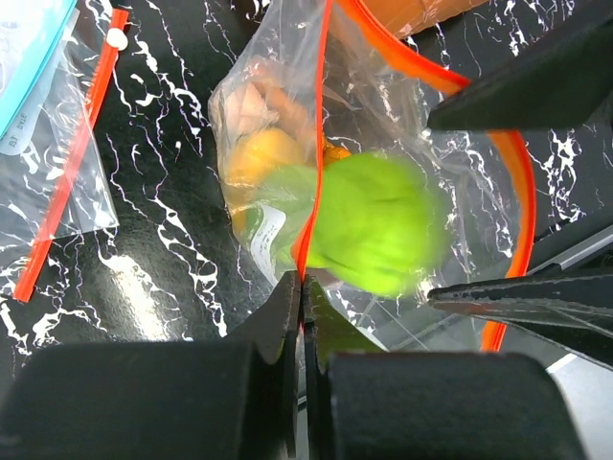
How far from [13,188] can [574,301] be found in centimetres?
39.0

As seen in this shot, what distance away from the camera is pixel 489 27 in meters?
0.441

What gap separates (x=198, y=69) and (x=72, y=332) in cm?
26.8

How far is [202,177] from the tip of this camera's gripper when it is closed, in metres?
0.242

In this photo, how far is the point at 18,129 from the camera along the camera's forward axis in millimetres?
309

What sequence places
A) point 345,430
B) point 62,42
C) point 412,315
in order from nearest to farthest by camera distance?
point 345,430 → point 62,42 → point 412,315

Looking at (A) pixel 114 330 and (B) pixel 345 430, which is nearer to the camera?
(B) pixel 345 430

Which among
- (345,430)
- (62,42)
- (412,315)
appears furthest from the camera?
(412,315)

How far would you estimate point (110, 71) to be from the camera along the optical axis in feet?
1.080

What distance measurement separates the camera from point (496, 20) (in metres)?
0.443

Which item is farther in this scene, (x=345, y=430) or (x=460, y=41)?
(x=460, y=41)

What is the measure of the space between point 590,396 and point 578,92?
0.544 meters

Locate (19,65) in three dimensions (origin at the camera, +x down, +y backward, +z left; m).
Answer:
(-0.133, -0.292, 0.228)

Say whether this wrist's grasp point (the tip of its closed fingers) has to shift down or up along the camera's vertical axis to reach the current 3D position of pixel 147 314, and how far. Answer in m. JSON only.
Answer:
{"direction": "down", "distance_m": 0.057}

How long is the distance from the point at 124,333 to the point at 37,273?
0.090 m

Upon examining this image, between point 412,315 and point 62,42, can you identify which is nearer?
point 62,42

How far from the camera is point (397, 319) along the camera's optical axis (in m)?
0.425

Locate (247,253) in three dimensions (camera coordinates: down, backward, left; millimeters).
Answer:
(20, -368, 59)

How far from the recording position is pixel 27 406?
3.1cm

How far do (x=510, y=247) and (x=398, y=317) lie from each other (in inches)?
6.79

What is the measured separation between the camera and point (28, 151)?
31.4cm

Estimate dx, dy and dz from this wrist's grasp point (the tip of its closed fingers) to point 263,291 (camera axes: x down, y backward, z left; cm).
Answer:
(4.0, -23.0, 4.3)

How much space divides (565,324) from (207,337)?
31.3cm

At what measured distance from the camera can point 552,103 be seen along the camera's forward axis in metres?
0.149

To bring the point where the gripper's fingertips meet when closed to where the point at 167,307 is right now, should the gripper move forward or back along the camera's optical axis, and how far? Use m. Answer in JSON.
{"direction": "forward", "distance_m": 0.204}

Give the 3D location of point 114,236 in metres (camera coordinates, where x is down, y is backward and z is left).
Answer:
(0.002, -0.338, 0.176)

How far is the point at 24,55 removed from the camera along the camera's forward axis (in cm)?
29.2
